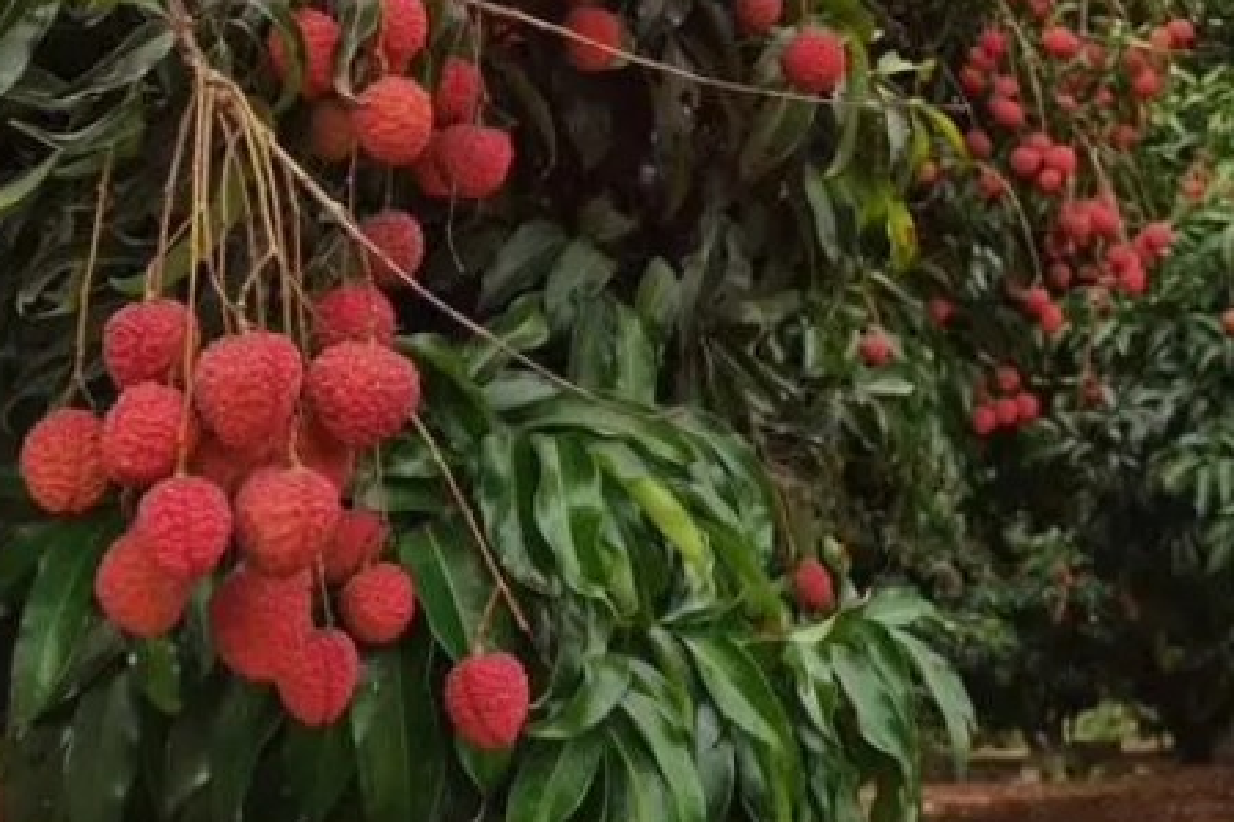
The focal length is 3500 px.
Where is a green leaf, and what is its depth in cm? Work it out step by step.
Location: (56, 617)
Endpoints: (20, 724), (89, 520)
Span in pixels = sqrt((89 - 20)^2 + (724 - 520)^2) = 215 px
Real span: about 7.4 cm
Depth = focal length * real span / span in pixels = 3500 * 7.4 / 215 = 120.5 cm
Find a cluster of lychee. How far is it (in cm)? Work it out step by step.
Location: (262, 493)
Endpoints: (125, 306), (487, 746)
Span in pixels = sqrt((487 - 125)^2 + (746 - 306)^2) = 570 px
Real span: about 17.2 cm
Depth = focal length * real span / span in pixels = 3500 * 17.2 / 570 = 105.6 cm
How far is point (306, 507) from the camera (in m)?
1.02
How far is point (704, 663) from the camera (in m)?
1.32
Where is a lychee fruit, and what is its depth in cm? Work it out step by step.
Location: (248, 389)
Endpoints: (223, 443), (270, 334)
Span in pixels = sqrt((270 - 223)^2 + (443 - 334)^2) = 119 px
Real span: about 3.5 cm
Depth = focal length * real span / span in pixels = 3500 * 3.5 / 119 = 102.9 cm
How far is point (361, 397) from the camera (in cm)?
105.5
